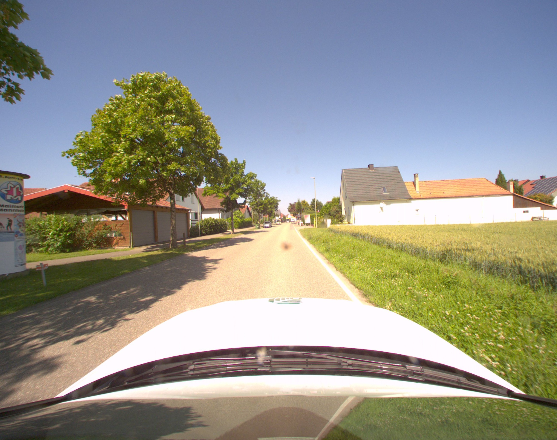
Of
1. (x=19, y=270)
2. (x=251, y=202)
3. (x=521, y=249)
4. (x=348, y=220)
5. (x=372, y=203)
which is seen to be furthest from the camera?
(x=251, y=202)

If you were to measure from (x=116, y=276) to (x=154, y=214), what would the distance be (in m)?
11.9

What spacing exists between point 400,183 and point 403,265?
33.0 meters

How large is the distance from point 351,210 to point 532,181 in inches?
2166

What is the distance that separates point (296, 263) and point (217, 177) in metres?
8.06

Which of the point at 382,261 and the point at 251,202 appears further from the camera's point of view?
the point at 251,202

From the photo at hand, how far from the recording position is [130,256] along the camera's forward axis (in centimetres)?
1036

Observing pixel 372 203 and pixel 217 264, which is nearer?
pixel 217 264

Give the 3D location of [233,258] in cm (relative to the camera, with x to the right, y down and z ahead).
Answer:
(-199, 161, 851)

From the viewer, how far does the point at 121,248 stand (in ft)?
47.0

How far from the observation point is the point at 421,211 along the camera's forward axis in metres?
31.9

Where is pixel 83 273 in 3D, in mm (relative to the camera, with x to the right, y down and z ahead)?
(-6583, 1802, 6910)

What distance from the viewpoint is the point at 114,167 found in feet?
29.4

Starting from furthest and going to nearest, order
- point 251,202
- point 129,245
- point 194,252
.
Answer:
point 251,202 > point 129,245 > point 194,252

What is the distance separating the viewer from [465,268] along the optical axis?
528 cm

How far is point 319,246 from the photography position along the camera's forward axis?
36.1 ft

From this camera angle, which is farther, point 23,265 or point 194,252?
point 194,252

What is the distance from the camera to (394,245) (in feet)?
30.1

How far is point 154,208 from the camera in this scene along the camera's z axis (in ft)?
56.2

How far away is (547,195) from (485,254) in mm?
61208

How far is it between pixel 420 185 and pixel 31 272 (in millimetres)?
41250

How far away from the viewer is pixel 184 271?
665 centimetres

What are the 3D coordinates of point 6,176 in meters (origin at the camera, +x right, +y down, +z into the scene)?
(-8.55, -1.30, 6.46)
